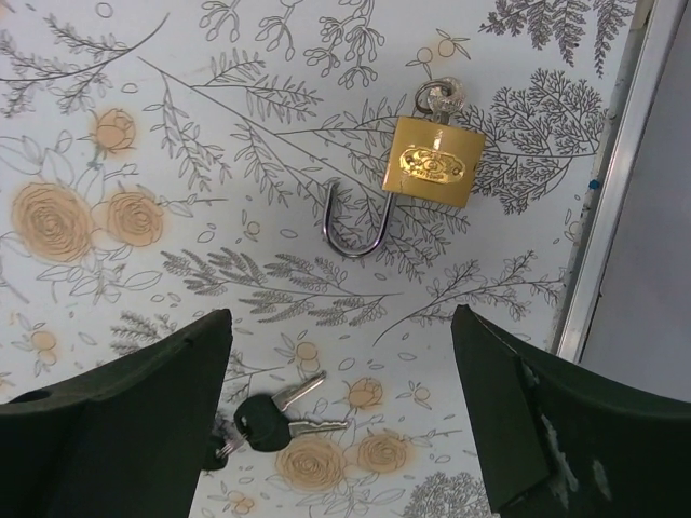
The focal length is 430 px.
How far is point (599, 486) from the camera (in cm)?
6.4
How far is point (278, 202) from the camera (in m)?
0.193
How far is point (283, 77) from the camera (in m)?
0.177
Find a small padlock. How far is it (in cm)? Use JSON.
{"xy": [435, 155], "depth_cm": 17.3}
